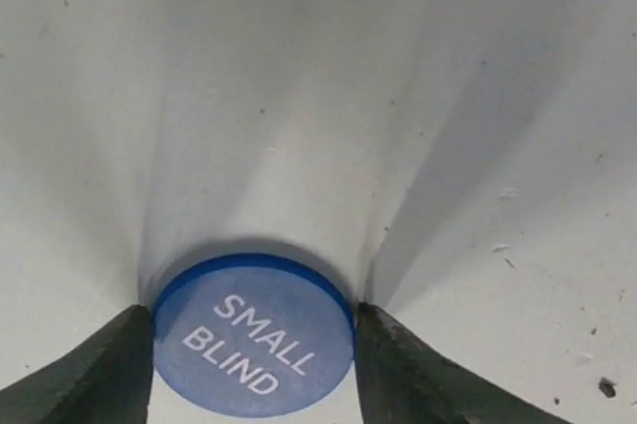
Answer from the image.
Q: How much distance separates the camera from the blue SMALL BLIND button @ (251, 317)?
A: 0.144 m
